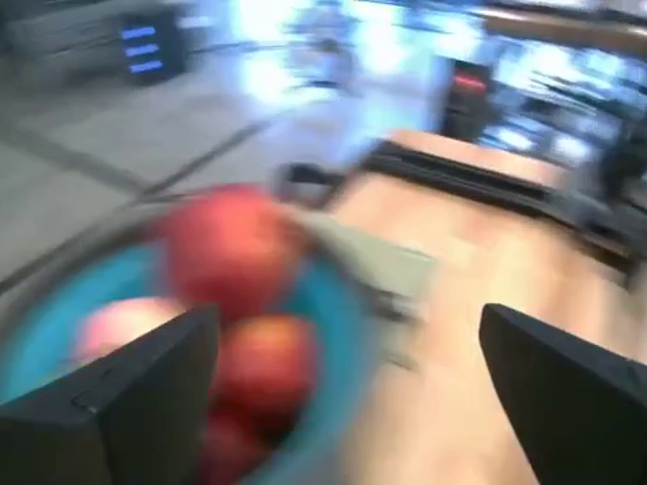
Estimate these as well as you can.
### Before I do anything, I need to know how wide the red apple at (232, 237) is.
7.4 cm

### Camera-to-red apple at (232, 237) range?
22.0 cm

